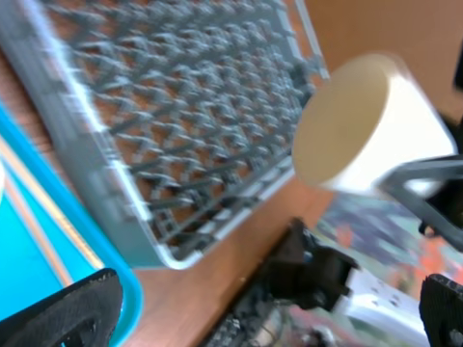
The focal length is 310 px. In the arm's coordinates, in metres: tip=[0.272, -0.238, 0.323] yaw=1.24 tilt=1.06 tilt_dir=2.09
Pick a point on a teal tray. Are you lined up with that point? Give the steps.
Teal tray: pixel (11, 280)
Going straight down, the gripper lands at: (12, 262)
Error right in the picture ≈ 0.001 m
Error up in the picture ≈ -0.016 m
Picture right, in the arm's axes = (cos(yaw), sin(yaw)) = (cos(1.24), sin(1.24)) = (0.325, 0.946)
Picture up, in the arm's axes = (-sin(yaw), cos(yaw)) = (-0.946, 0.325)
Move = error right * picture right + error up * picture up = 0.001 * (0.325, 0.946) + (-0.016) * (-0.946, 0.325) = (0.015, -0.004) m
New position = tip + move = (0.272, -0.238) + (0.015, -0.004) = (0.287, -0.242) m
Length of the move = sqrt(0.015^2 + (-0.004)^2) = 0.016 m
Lined up (within 0.02 m)? 0.016 < 0.02, so yes
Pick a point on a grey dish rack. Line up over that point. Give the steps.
Grey dish rack: pixel (167, 82)
Going straight down, the gripper lands at: (12, 262)
Error right in the picture ≈ 0.131 m
Error up in the picture ≈ 0.254 m
Picture right, in the arm's axes = (cos(yaw), sin(yaw)) = (cos(1.24), sin(1.24)) = (0.325, 0.946)
Picture up, in the arm's axes = (-sin(yaw), cos(yaw)) = (-0.946, 0.325)
Move = error right * picture right + error up * picture up = 0.131 * (0.325, 0.946) + 0.254 * (-0.946, 0.325) = (-0.198, 0.206) m
New position = tip + move = (0.272, -0.238) + (-0.198, 0.206) = (0.074, -0.032) m
Length of the move = sqrt((-0.198)^2 + 0.206^2) = 0.286 m
Lined up before moving (within 0.02 m)? 0.286 >= 0.02, so no
